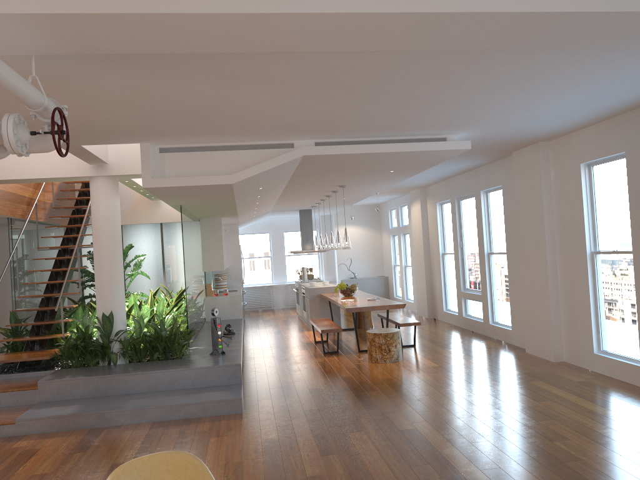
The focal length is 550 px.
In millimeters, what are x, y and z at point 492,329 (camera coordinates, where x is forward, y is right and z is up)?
(8727, 2721, -1412)

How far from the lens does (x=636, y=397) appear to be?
5147 millimetres

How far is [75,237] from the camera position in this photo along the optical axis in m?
8.58

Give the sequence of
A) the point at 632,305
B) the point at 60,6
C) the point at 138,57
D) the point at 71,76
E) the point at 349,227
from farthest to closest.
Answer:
the point at 349,227 → the point at 632,305 → the point at 71,76 → the point at 138,57 → the point at 60,6

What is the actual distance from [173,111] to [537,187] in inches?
183

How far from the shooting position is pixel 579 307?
6.42m

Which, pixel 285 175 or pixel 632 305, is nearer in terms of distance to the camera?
pixel 632 305

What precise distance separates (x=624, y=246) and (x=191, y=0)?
5114 millimetres

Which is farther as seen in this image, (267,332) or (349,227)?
(349,227)

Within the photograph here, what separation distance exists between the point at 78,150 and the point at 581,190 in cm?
543

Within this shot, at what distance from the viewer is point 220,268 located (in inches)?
405

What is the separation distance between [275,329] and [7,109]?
26.0 feet

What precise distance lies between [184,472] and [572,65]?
3514 millimetres

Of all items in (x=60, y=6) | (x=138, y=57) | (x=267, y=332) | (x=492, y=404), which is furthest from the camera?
(x=267, y=332)

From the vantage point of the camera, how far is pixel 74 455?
14.8 ft

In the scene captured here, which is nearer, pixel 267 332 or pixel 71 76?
pixel 71 76

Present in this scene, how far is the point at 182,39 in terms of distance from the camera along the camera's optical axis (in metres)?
2.73

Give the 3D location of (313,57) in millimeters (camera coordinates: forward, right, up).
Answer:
(3337, -40, 1101)

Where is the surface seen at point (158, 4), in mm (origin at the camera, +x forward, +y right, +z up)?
(2431, -709, 1032)

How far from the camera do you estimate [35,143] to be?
10.3 ft

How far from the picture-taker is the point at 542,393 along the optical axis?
546 centimetres

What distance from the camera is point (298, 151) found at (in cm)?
567

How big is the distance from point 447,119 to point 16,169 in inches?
190
